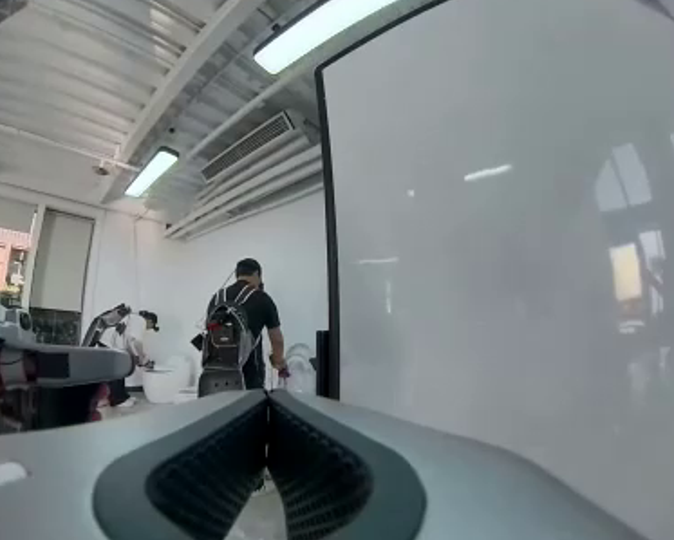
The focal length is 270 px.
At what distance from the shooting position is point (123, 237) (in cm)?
333.4

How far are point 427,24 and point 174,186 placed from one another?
3.575 meters

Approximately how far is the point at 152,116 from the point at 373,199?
2.192m

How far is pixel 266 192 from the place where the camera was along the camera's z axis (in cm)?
274.1

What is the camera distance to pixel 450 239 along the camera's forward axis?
1.212 ft

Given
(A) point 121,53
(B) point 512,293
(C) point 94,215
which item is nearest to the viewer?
(B) point 512,293

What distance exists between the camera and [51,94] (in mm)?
1193

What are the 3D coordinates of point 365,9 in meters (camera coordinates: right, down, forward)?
(0.209, -1.224, 1.011)

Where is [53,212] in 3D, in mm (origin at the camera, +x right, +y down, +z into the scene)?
(-3934, -797, 2478)

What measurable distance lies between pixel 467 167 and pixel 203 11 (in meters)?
1.836

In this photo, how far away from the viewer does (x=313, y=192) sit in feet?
9.256

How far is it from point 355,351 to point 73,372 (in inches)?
14.29

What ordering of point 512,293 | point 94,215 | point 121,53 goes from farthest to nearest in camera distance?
point 94,215 → point 121,53 → point 512,293

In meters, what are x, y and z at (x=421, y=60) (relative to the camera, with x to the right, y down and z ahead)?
(0.166, -0.357, 0.408)

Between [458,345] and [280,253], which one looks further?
[280,253]

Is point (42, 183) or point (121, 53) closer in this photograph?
point (121, 53)

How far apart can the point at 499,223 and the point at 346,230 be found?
0.229m

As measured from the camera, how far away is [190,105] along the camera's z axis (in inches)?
71.27

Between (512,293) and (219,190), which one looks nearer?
(512,293)

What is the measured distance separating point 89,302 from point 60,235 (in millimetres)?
1086

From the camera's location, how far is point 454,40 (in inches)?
14.80

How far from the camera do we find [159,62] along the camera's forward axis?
134.8 centimetres

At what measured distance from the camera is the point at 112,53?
1.132m
